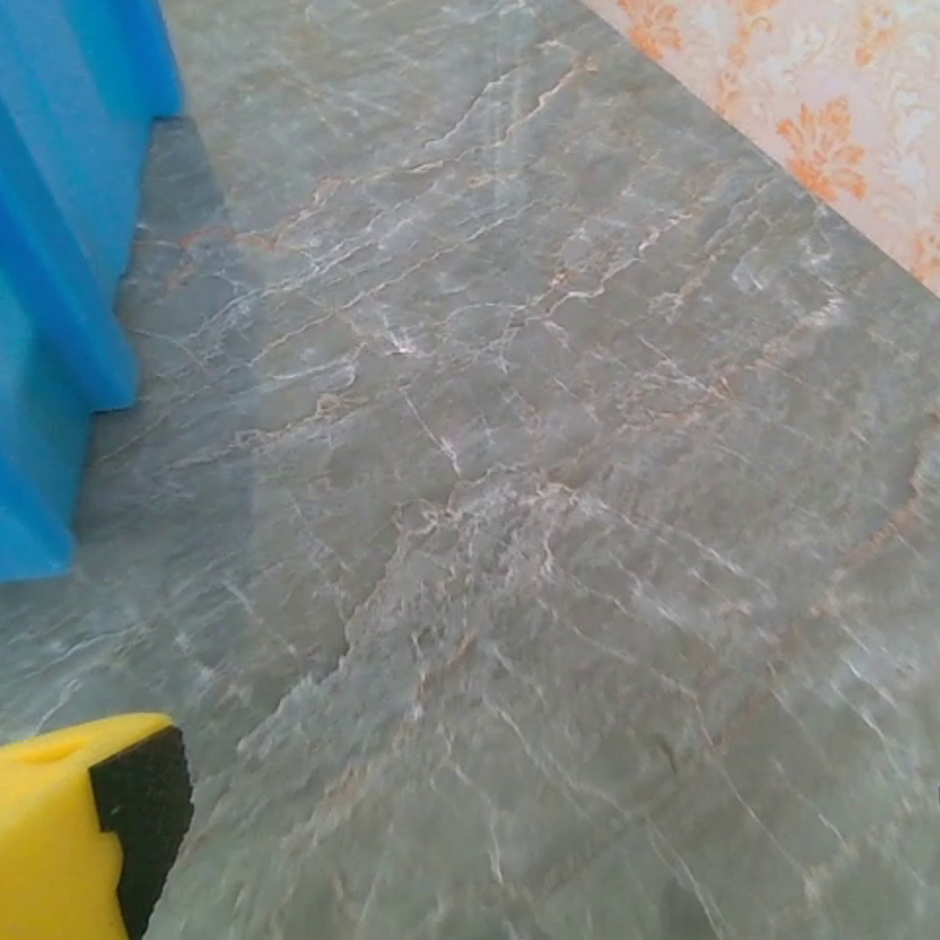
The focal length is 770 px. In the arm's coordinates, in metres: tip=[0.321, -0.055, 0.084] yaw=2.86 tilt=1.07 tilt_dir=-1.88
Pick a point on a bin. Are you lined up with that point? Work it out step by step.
Bin: at (8, 294)
Going straight down, the gripper lands at: (549, 849)
Error right in the image ≈ -0.111 m
Error up in the image ≈ 0.091 m
Image right, in the arm's axes = (cos(yaw), sin(yaw)) = (cos(2.86), sin(2.86)) = (-0.961, 0.278)
Image up, in the arm's axes = (-sin(yaw), cos(yaw)) = (-0.278, -0.961)
Move = error right · image right + error up · image up = -0.111 · (-0.961, 0.278) + 0.091 · (-0.278, -0.961) = (0.081, -0.118) m
Target = tip + move = (0.321, -0.055) + (0.081, -0.118) = (0.402, -0.173) m
Length of the move = √(0.081² + (-0.118)²) = 0.143 m
Lined up (within 0.02 m)? 0.143 ≥ 0.02, so no
